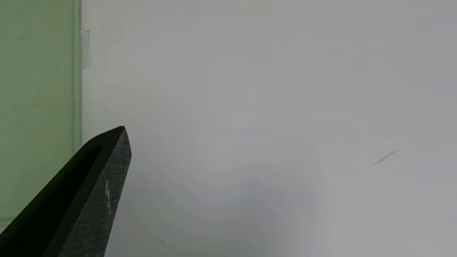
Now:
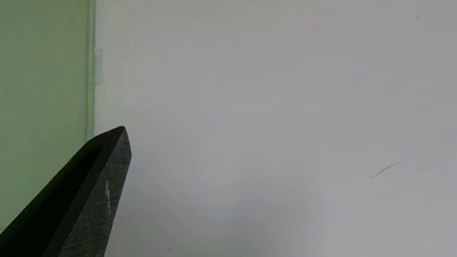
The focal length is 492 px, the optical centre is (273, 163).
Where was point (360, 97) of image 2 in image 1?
[361, 80]
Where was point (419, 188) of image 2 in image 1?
[423, 176]
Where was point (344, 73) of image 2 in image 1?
[345, 55]
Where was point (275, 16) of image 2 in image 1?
out of view
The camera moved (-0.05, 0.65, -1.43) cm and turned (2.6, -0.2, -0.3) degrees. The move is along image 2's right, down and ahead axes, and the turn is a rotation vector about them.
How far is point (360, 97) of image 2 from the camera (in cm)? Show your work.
In image 1: (361, 80)
Lens distortion: small
Without the rotation = (361, 80) rotated by (-2.6, 0.2, 0.3) degrees = (363, 103)
Parallax in y = 103 − 97 = 6 px, too small to triangulate
Depth by eye ≈ 35.9 cm
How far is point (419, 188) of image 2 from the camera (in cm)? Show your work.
In image 1: (423, 176)
Lens distortion: small
Without the rotation = (423, 176) rotated by (-2.6, 0.2, 0.3) degrees = (425, 199)
Parallax in y = 199 − 188 = 11 px
Pixels from centre = 199 − 163 = 36 px
Depth = (focal length × move down − pixels from centre × move ahead) / parallax = (492 × 0.65 − 36 × (-1.43)) / 11 = (319.8 − (-51.48)) / 11 = 371.28 / 11 = 33.8 cm
